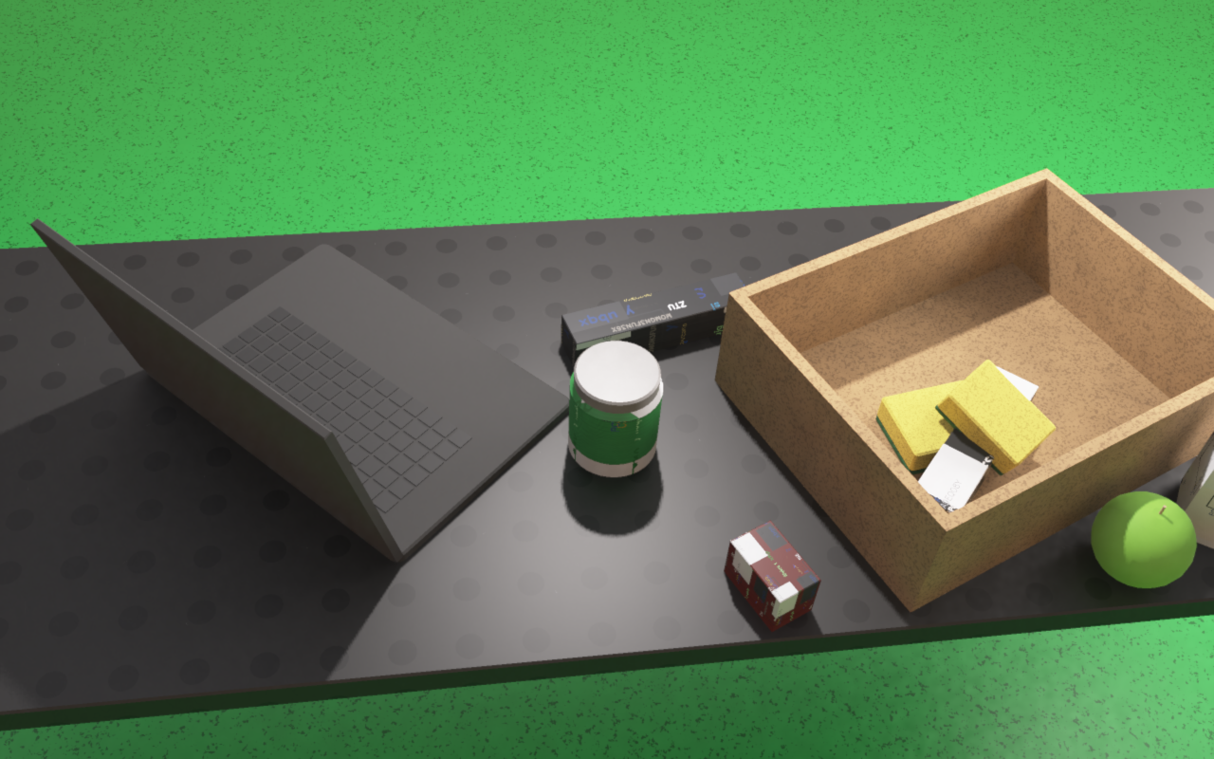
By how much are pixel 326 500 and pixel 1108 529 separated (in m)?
0.664

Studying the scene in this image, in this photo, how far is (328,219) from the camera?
87.77 inches

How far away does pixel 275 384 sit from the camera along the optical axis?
113.5 cm

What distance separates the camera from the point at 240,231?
2.197m

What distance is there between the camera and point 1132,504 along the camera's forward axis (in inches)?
39.73

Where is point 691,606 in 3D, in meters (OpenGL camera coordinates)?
(0.072, -0.192, -1.006)

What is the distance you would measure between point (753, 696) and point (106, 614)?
0.914 metres

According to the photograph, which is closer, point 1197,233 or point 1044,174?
point 1044,174

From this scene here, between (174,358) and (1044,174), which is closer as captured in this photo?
(174,358)

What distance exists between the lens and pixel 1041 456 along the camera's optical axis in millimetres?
1129

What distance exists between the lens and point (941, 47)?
271.7 centimetres

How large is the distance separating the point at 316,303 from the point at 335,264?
6.0 centimetres

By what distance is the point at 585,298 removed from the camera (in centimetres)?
125.0

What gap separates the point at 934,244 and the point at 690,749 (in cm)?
75.1

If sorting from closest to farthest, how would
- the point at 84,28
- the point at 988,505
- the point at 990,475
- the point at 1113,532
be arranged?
1. the point at 988,505
2. the point at 1113,532
3. the point at 990,475
4. the point at 84,28

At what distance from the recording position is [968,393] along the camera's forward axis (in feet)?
3.524

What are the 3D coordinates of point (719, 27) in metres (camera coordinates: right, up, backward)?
(0.258, 0.806, -2.732)
